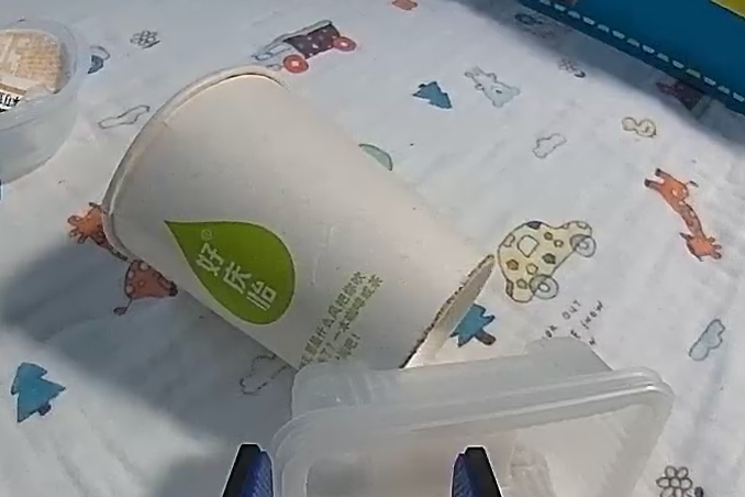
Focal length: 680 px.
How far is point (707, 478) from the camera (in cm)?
18.2
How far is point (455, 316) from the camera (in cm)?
16.3
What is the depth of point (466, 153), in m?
0.262
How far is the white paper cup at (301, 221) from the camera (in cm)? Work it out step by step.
True size: about 5.4 cm
Opposite edges: (234, 324), (354, 143)
Apparent size = sqrt((354 - 234)^2 + (324 - 143)^2) = 217 px
Distance from the camera = focal length * true size / apparent size = 680 * 5.4 / 217 = 16.9 cm
